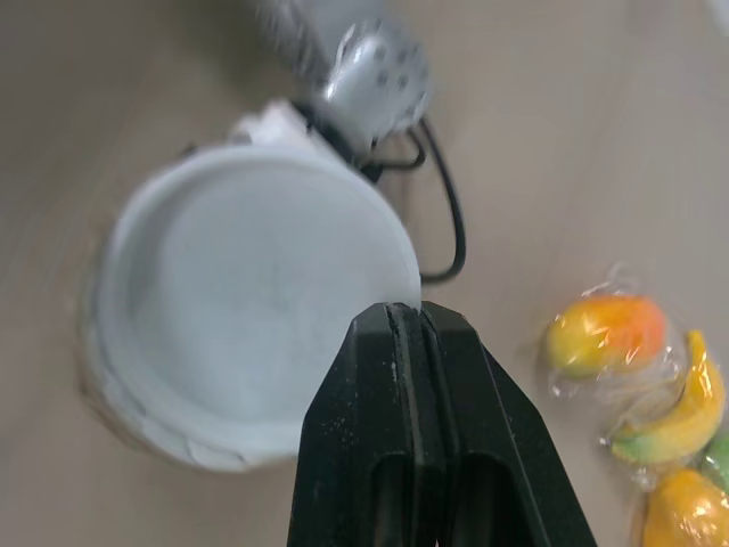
Check which of the spot at (172, 197) and the spot at (613, 285) is farther from the camera.
The spot at (613, 285) is farther.

Check which of the spot at (696, 386) and the lid seen at (250, 309) is farther from the camera.
The spot at (696, 386) is farther.

what is distance of the spot at (296, 319) to the camera
It's about 0.108 meters away.

Give me the depth of the spot at (230, 260).
It's roughly 0.102 meters from the lens.

So how far away from us is the spot at (273, 315) in this picture?
0.107 meters from the camera.

The lid seen at (250, 309) and the spot at (273, 315): distance?
Somewhere around 0.006 meters.

